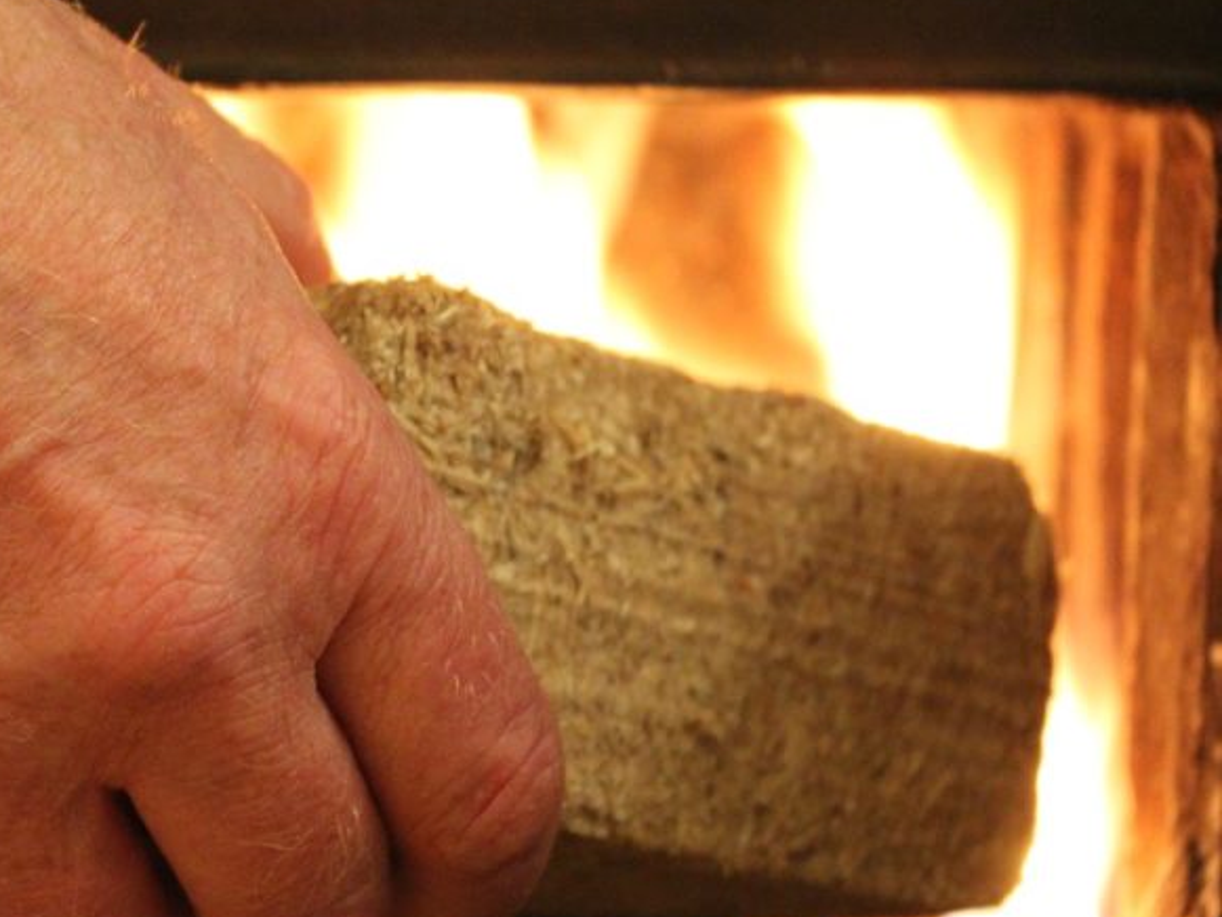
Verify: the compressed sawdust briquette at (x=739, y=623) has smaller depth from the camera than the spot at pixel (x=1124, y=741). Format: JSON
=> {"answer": true}
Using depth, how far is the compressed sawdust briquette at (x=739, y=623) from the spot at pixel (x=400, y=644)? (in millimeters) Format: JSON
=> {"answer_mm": 63}
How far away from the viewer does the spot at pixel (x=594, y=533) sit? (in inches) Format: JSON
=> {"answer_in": 15.7}
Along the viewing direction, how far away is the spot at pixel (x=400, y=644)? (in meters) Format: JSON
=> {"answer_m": 0.362}
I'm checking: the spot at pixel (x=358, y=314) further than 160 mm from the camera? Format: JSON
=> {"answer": true}
